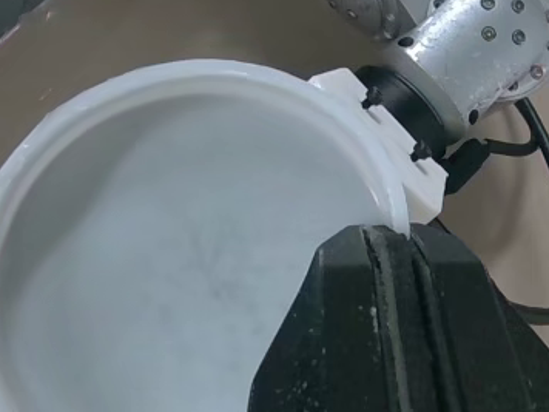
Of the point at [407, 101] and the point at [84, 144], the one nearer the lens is the point at [84, 144].
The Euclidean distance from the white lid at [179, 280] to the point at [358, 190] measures 4 centimetres.
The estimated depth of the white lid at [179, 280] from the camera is 11 centimetres.
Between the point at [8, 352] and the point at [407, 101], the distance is 15 centimetres.
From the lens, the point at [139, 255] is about 11 centimetres away.
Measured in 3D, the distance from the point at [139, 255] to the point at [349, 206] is 4 centimetres.
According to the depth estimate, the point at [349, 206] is 11 centimetres from the camera.
